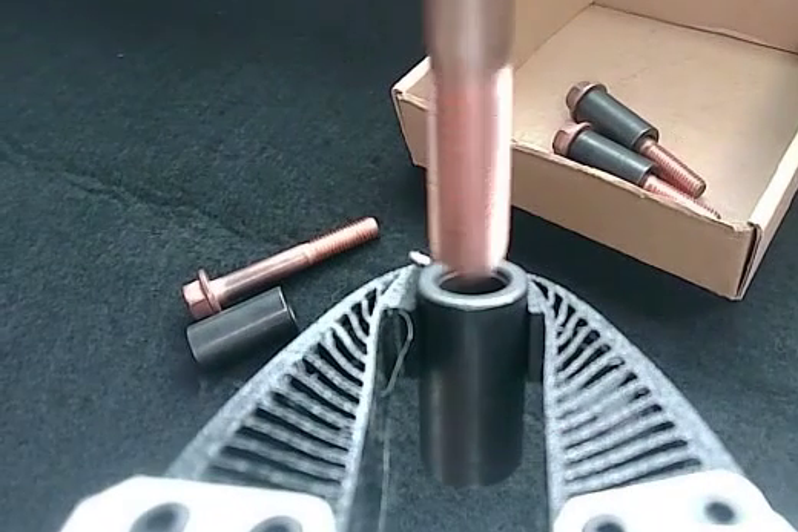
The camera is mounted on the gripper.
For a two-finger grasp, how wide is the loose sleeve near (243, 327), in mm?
I'd put it at 19 mm.
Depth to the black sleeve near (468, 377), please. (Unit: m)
Roughly 0.118 m from the viewpoint.
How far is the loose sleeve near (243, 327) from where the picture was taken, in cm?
Close to 25.8 cm.
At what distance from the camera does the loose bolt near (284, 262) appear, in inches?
Roughly 11.1 in.
